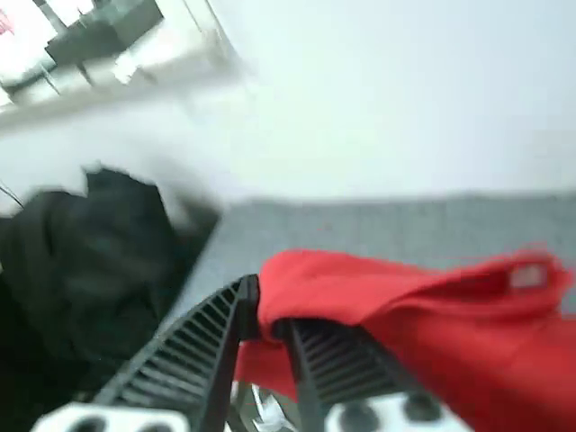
Looking at this photo, what's the depth of point x=49, y=207? Use a full sentence.
Looking through the camera, point x=49, y=207 is about 23.8 inches away.

Looking at this photo, what's the depth of point x=569, y=65? Use a full sentence.
Looking through the camera, point x=569, y=65 is about 14.3 inches away.

Looking at this photo, what's the depth of point x=20, y=81? Use a full sentence.
Looking through the camera, point x=20, y=81 is about 22.1 inches away.

Looking at this photo, what's the depth of point x=346, y=247? Use a full sentence.
Looking through the camera, point x=346, y=247 is about 21.4 inches away.

Looking at this photo, what's the depth of point x=92, y=290? Use a full sentence.
Looking through the camera, point x=92, y=290 is about 23.9 inches away.

Looking at this photo, what's the depth of point x=115, y=91? Use a full sentence.
Looking through the camera, point x=115, y=91 is about 19.7 inches away.

